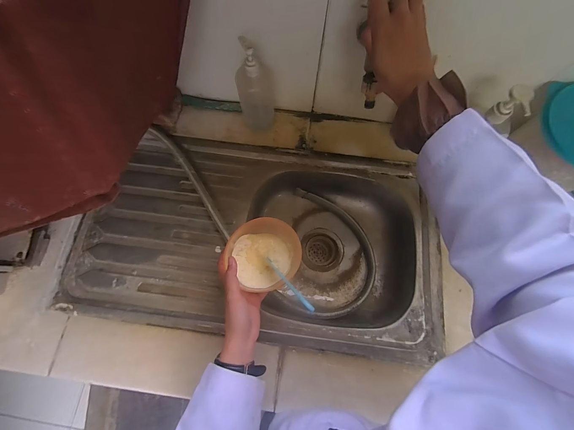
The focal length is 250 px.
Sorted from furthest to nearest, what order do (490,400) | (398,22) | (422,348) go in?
(422,348), (398,22), (490,400)

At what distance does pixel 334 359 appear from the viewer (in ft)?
1.47

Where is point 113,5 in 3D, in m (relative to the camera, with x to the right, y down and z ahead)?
(-0.140, -0.169, 0.202)

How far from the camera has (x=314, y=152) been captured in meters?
0.57

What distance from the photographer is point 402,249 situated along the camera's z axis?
566 mm

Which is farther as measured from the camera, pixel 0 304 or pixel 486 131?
pixel 0 304

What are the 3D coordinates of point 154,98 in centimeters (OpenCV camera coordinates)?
(-17.1, -15.2, 32.5)

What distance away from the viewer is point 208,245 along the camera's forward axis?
0.52m

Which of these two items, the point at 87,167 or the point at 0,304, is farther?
the point at 0,304

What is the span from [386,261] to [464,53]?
0.43m

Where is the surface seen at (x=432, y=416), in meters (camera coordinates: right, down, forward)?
(0.119, 0.165, 0.206)

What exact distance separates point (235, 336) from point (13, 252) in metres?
0.44

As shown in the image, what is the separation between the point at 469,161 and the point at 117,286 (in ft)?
1.96

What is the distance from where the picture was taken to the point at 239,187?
55.6cm

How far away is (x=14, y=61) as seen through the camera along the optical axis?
16.6 cm

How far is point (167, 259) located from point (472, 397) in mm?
497

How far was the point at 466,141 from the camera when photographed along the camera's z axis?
0.851 ft

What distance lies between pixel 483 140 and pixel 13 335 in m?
0.78

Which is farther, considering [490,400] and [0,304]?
[0,304]

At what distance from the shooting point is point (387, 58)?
0.31m

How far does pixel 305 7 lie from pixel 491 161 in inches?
14.67

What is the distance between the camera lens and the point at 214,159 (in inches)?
22.57

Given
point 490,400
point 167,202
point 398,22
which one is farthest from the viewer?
point 167,202
